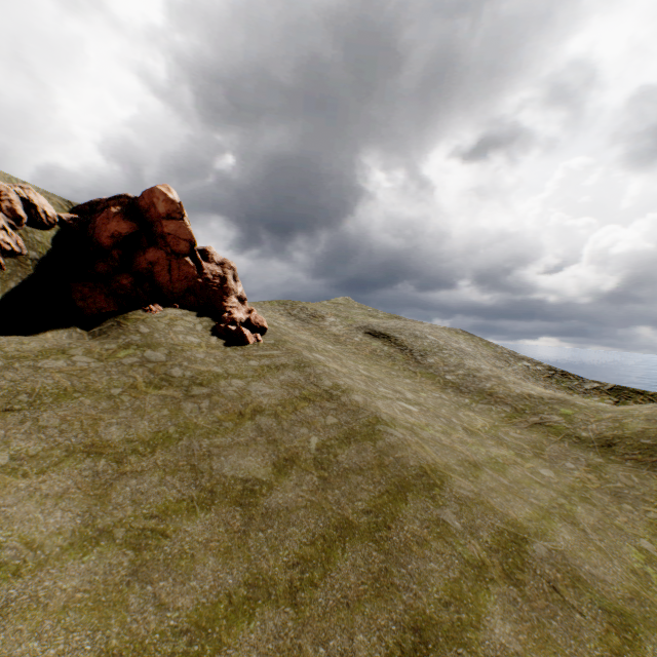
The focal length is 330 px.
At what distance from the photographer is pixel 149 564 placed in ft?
27.6

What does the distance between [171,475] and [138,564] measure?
9.41 ft

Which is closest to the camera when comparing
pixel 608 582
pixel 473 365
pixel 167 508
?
pixel 167 508

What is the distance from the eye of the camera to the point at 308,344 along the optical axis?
2452 centimetres

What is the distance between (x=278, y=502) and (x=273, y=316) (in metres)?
34.3

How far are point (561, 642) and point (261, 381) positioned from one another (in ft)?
46.0

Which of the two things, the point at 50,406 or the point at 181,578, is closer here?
the point at 181,578

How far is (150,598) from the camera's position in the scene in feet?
25.4

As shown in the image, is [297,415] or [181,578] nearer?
[181,578]

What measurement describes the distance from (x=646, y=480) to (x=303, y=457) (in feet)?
62.7

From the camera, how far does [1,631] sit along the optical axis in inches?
249

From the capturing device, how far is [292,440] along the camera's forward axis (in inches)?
538

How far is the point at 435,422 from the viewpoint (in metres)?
20.2

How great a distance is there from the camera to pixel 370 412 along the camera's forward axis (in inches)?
640

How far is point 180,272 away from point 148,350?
7694 millimetres

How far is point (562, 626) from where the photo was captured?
920 centimetres

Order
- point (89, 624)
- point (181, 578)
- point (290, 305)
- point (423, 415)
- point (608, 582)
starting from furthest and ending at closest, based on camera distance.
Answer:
point (290, 305), point (423, 415), point (608, 582), point (181, 578), point (89, 624)

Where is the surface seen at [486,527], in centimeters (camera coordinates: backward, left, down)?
(-1162, -558, 703)

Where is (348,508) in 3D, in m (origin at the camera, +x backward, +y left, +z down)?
(-11.19, -0.68, 6.14)

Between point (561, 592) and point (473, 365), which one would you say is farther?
point (473, 365)

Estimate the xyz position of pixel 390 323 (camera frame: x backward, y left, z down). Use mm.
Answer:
(-46594, -8809, -655)

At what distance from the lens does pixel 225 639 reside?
295 inches

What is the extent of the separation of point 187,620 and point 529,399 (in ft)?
94.5
